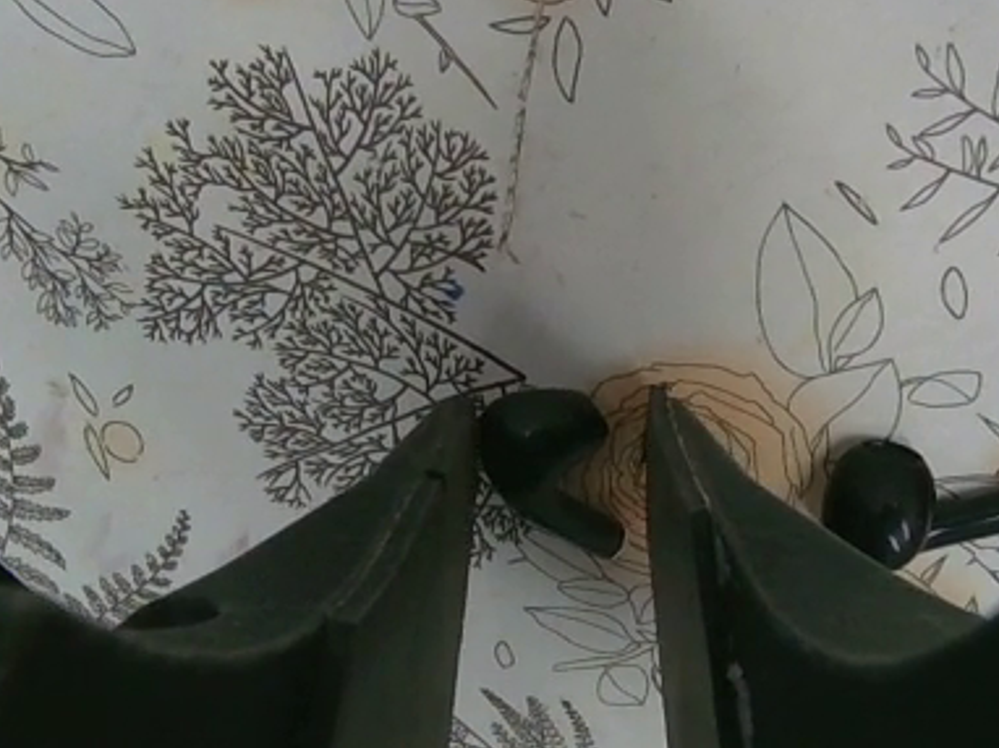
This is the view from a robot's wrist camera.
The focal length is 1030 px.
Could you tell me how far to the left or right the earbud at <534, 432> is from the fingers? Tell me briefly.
0.3 centimetres left, approximately.
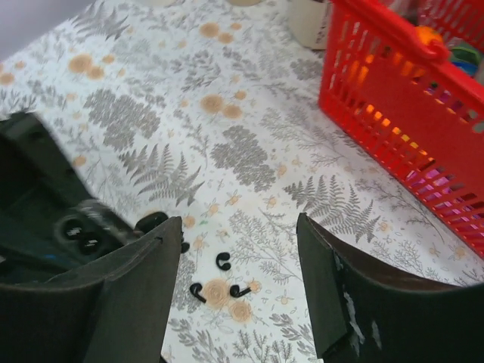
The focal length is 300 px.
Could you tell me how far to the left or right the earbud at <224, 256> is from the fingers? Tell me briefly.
2.6 centimetres left, approximately.
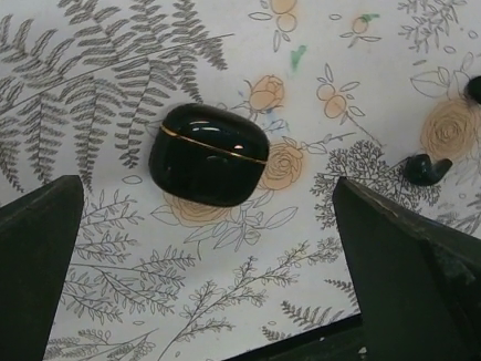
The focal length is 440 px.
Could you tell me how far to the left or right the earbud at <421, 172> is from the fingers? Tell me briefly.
11.6 centimetres right, approximately.
